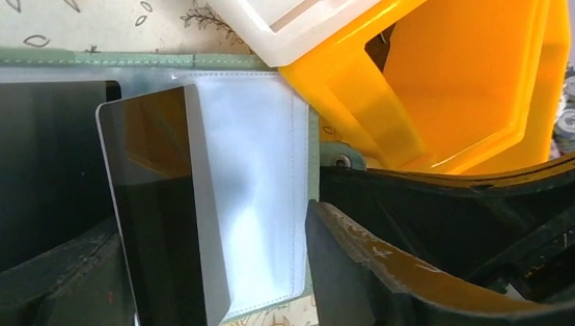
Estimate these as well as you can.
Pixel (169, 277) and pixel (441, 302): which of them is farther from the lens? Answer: pixel (169, 277)
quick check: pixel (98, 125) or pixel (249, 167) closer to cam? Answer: pixel (98, 125)
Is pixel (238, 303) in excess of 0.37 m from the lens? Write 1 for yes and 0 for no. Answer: 0
